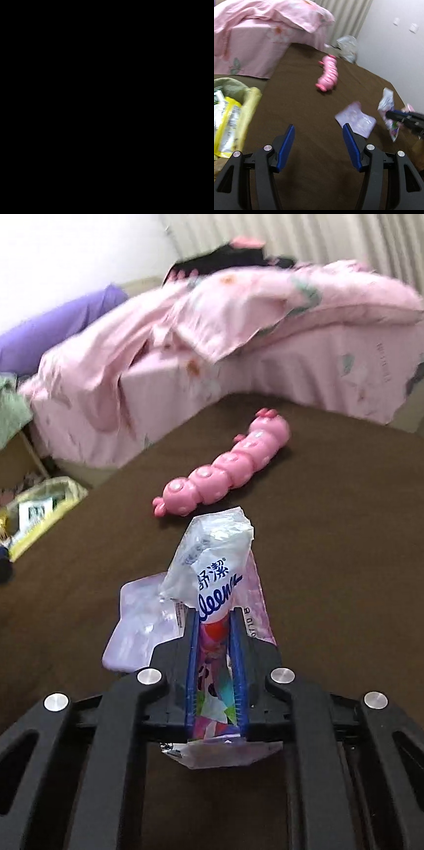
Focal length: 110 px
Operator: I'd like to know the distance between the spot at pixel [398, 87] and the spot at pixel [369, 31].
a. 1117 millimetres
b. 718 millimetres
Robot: a. 1117 millimetres
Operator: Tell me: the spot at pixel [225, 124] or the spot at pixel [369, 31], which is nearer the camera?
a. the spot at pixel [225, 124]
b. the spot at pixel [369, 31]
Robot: a. the spot at pixel [225, 124]
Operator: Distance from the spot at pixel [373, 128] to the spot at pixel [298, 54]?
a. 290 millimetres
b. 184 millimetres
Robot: a. 290 millimetres
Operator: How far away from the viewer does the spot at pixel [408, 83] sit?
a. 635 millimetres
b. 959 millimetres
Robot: a. 635 millimetres
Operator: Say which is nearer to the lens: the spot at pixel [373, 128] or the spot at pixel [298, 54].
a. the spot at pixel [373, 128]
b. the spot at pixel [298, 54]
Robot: a. the spot at pixel [373, 128]
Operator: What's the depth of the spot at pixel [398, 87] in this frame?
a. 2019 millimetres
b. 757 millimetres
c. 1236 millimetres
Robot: b. 757 millimetres
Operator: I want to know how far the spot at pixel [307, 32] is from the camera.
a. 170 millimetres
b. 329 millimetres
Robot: b. 329 millimetres
